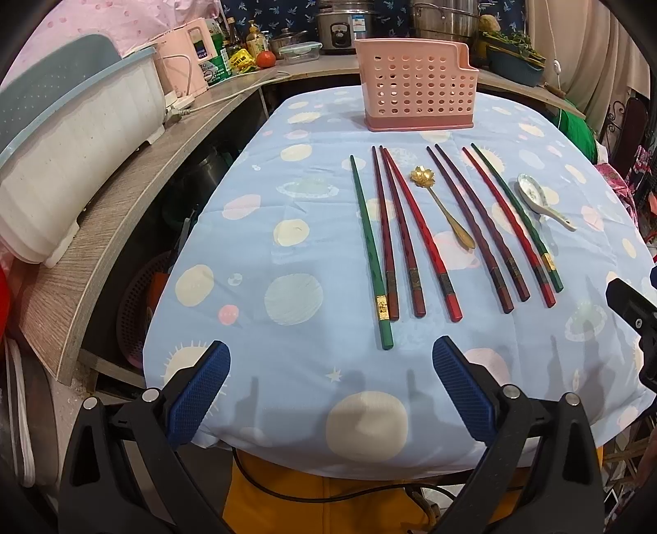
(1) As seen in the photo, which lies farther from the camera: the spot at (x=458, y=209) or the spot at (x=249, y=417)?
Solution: The spot at (x=458, y=209).
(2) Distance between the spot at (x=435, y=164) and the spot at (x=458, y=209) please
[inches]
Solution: 3.3 inches.
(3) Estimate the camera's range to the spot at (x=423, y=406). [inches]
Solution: 5.4 inches.
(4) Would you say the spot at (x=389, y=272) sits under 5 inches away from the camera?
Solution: No.
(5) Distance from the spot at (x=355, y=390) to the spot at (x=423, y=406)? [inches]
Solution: 1.8 inches.
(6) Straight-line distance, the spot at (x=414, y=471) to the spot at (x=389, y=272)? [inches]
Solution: 6.0 inches.
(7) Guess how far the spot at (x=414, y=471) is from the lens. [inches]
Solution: 4.7 inches.
